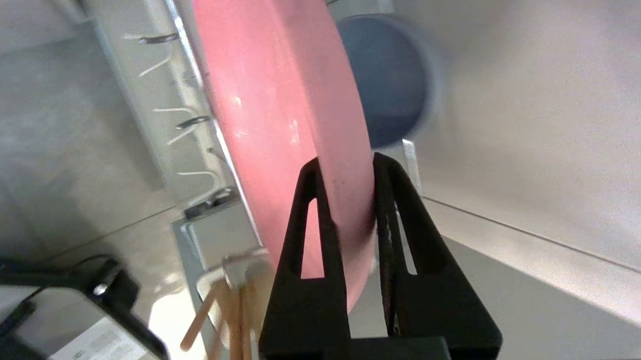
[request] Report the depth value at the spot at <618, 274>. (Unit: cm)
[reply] 33.0 centimeters
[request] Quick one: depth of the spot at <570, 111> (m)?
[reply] 0.314 meters
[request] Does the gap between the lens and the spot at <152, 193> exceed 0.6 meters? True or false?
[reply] true
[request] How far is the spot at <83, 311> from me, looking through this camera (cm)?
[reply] 55.7 centimeters
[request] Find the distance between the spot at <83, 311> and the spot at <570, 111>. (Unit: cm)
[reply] 69.8 centimeters
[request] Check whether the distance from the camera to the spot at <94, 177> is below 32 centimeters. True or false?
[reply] false
